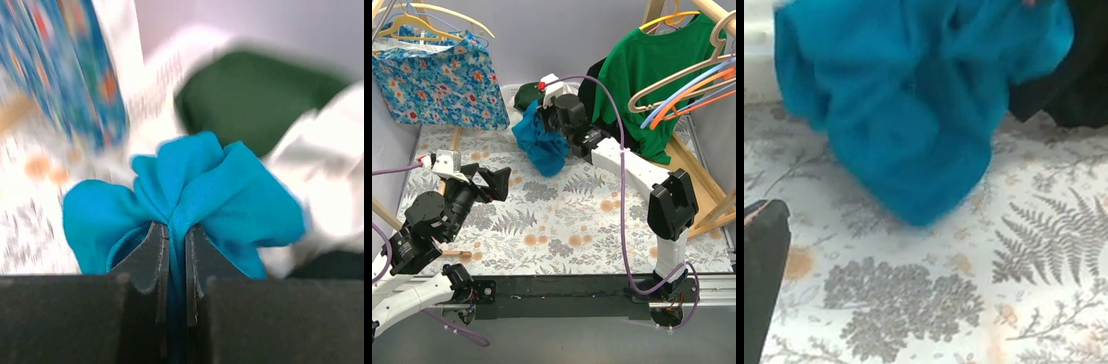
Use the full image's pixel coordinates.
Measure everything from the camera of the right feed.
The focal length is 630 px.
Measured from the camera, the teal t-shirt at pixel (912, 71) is 43.3cm away.
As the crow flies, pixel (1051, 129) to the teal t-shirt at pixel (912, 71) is 28.9cm.
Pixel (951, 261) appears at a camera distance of 55.7cm.
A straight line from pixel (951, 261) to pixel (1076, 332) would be 12.4cm long.
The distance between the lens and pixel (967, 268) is 55.8cm.
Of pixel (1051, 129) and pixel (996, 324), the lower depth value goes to pixel (996, 324).
